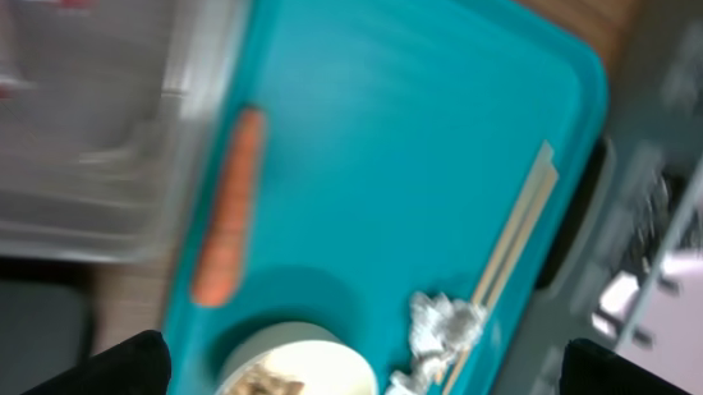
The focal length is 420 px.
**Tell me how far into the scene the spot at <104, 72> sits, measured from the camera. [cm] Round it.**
Approximately 23 cm

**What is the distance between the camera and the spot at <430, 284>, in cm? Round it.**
Approximately 35 cm

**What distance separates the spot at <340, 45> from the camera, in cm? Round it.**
Approximately 27 cm

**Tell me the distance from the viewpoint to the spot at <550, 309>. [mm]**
Approximately 367 mm

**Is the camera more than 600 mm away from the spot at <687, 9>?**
No

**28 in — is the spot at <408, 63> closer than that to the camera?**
Yes

